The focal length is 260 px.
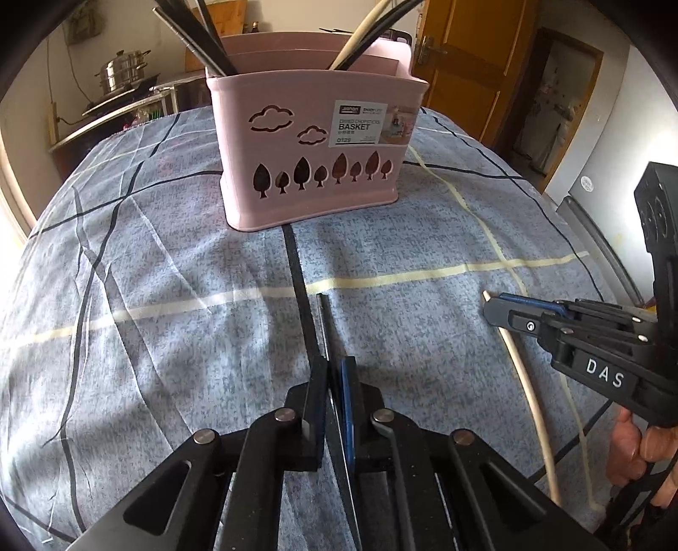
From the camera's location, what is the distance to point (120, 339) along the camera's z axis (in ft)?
0.377

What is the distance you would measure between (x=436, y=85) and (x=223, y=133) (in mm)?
1487

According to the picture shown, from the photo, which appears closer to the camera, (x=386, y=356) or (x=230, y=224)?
(x=386, y=356)

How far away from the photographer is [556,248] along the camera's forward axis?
216 mm

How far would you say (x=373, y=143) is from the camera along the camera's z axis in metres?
0.161

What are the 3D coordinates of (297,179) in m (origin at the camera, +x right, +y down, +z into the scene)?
(-0.026, -0.080, 0.164)

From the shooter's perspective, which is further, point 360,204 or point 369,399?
point 360,204

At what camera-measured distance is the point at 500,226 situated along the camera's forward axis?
0.213 m

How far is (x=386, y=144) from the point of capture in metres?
0.165

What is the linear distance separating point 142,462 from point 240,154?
17.9cm

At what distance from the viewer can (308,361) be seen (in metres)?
0.128

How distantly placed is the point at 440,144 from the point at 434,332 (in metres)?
0.317

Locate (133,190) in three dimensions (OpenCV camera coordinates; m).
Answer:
(-0.212, -0.112, 0.194)

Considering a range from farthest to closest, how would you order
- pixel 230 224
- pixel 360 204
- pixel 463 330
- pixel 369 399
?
pixel 360 204 > pixel 230 224 > pixel 463 330 > pixel 369 399

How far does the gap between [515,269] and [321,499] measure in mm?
217

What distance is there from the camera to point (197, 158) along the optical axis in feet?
0.748

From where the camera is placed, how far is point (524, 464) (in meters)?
0.099

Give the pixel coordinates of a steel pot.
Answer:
(123, 71)
